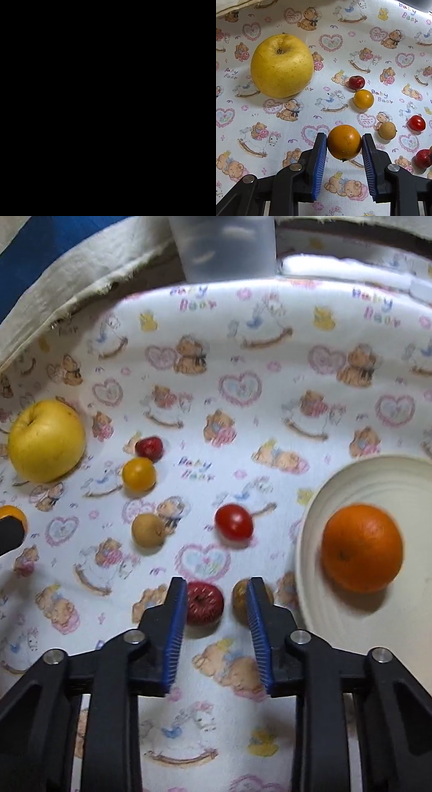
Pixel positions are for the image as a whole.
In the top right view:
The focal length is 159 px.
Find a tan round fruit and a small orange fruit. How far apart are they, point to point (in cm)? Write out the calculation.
Tan round fruit: at (387, 130), depth ≈ 19.4 cm
Small orange fruit: at (344, 142), depth ≈ 11.2 cm
Offset in the image plane ≈ 5.7 cm
Depth offset = 19.4 − 11.2 = 8.2 cm
Distance = √(offset in the image plane² + depth offset²) = √(5.7² + 8.2²) = 10.0 cm
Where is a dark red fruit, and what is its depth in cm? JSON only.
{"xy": [357, 82], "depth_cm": 24.3}
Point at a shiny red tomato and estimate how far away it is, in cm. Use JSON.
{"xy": [416, 123], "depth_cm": 21.6}
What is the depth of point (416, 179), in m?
0.071
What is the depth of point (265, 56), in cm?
16.5
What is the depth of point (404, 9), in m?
0.196
